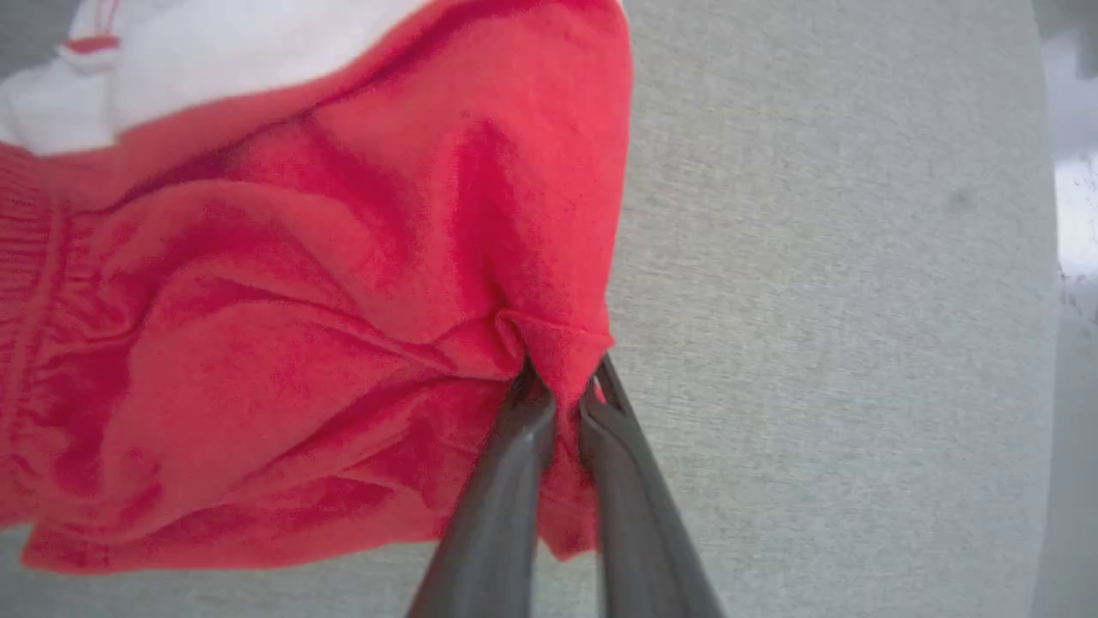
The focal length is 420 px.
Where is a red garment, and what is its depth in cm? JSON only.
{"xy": [295, 271], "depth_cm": 10.2}
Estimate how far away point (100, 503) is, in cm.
9.7
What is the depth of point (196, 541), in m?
0.107
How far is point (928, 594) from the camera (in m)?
0.171
